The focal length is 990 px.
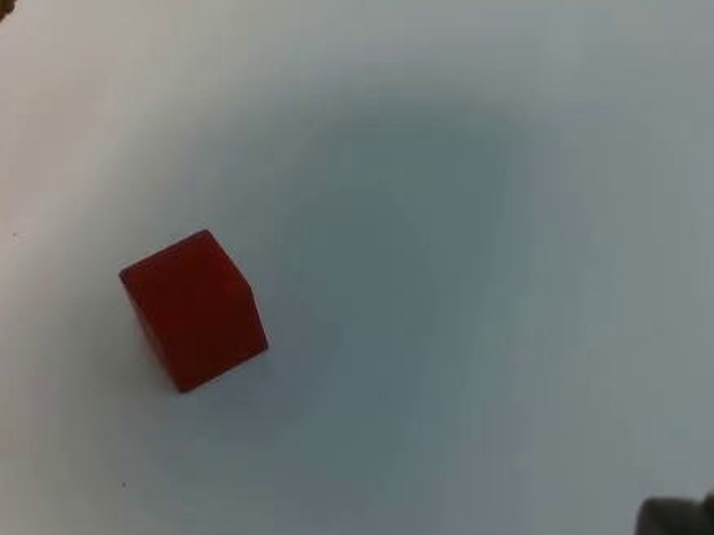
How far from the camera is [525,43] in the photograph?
0.64 m

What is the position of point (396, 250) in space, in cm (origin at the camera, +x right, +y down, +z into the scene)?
(2.2, -0.9, 53.6)

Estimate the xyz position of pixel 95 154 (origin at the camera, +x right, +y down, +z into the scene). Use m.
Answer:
(-0.164, -0.071, 0.623)

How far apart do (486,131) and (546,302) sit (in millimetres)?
135

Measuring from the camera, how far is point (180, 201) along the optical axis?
58.4 centimetres

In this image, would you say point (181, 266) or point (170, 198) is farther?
point (170, 198)

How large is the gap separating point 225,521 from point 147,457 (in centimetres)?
5.4

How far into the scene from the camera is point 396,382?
47.8 cm

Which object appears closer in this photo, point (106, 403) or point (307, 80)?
point (106, 403)

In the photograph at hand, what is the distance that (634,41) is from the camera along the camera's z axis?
0.63 m

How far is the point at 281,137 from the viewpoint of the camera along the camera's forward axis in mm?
611

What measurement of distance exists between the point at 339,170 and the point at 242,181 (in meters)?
0.06

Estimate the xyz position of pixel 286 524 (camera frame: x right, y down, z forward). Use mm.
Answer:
(-31, 113, 434)

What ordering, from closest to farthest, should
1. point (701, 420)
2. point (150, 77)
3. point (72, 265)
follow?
point (701, 420) → point (72, 265) → point (150, 77)

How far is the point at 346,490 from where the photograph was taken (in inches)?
17.40

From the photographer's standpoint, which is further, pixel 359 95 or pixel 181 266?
pixel 359 95

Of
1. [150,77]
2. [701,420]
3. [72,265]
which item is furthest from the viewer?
[150,77]

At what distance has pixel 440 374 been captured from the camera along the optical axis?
18.84 inches

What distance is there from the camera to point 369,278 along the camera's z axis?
52.5cm

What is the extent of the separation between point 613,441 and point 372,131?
25.0cm

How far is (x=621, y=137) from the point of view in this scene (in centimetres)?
57.4

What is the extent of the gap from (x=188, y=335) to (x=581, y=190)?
0.23 meters
